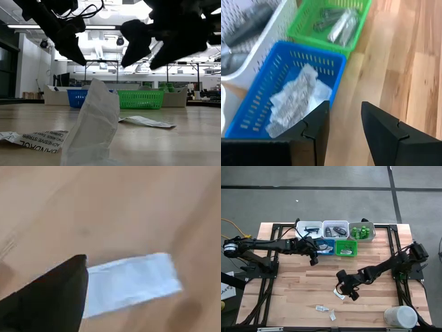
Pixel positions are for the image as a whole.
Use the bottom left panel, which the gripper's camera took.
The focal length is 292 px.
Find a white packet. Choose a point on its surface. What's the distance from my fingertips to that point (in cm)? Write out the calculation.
Where the fingertips would meet: pixel (165, 263), depth ~ 10.9 cm
White packet: pixel (129, 282), depth ~ 18.2 cm
Forward = object depth - fingertip depth = 18.2 - 10.9 = 7.3 cm
Right of the fingertips ~ -1.6 cm
Down from the fingertips ~ 2.4 cm
Distance = sqrt(forward**2 + right**2 + down**2) = sqrt(7.3**2 + (-1.6)**2 + 2.4**2) = 7.8 cm
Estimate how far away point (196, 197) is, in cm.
21.5
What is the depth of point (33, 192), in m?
0.189
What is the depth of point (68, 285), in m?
0.082
